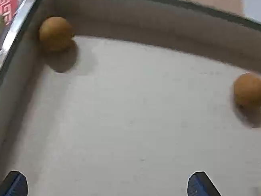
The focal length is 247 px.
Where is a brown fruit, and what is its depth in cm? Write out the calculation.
Pixel: (55, 34)
Opposite edges: (38, 36), (73, 32)
Size in pixels = sqrt((73 - 38)^2 + (36 - 32)^2) = 35 px
True size: about 2.5 cm
Distance = focal length * true size / size in pixels = 247 * 2.5 / 35 = 17.6 cm
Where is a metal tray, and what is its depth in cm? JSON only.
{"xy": [138, 128], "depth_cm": 15.5}
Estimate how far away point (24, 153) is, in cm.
15.6
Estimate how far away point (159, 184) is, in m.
0.142
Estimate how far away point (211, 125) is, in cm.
15.1
